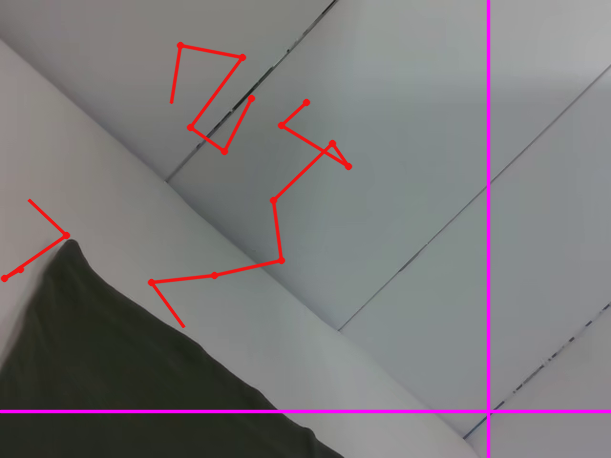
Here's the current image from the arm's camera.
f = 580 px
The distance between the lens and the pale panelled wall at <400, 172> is 0.941 m.
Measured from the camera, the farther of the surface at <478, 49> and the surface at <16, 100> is the surface at <478, 49>.
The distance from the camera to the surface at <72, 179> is 0.574 m.
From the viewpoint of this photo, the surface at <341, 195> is 0.937 m away.
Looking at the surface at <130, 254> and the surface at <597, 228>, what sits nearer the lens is the surface at <130, 254>.
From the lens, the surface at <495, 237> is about 1.003 m away.
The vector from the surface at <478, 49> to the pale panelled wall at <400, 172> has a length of 0.220 m.
